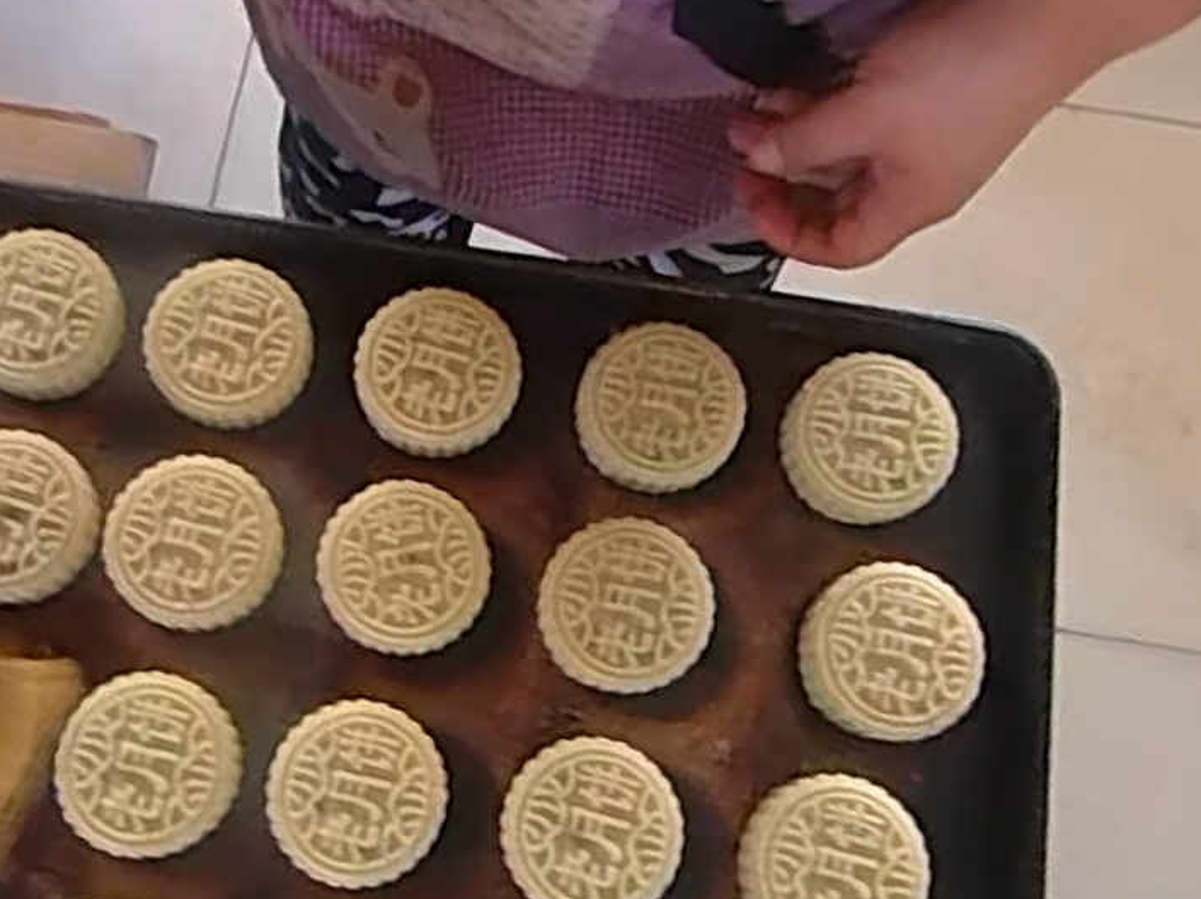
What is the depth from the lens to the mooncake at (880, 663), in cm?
51.6
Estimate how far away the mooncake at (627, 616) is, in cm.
52.0
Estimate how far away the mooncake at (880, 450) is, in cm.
54.0
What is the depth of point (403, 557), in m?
0.510
